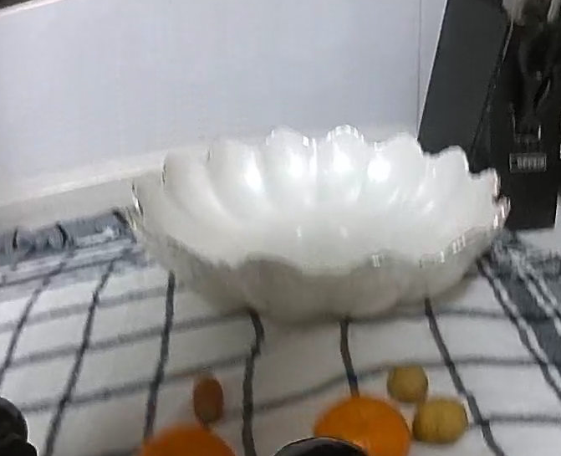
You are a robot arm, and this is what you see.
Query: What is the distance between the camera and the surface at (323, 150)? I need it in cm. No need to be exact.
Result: 51 centimetres
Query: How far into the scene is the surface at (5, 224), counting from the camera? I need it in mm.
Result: 520 millimetres
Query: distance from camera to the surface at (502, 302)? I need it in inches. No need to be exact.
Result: 14 inches
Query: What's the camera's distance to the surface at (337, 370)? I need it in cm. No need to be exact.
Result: 29 centimetres
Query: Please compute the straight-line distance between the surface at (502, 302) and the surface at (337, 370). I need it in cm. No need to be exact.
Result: 14 centimetres
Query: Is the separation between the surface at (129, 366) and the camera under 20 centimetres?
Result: nope
